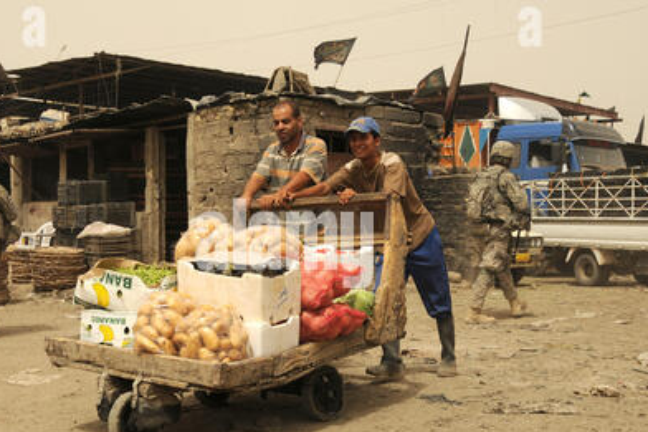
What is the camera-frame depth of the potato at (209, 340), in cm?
374.2
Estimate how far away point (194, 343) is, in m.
3.78
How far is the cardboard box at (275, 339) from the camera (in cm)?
395.7
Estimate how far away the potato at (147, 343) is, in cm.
385.5
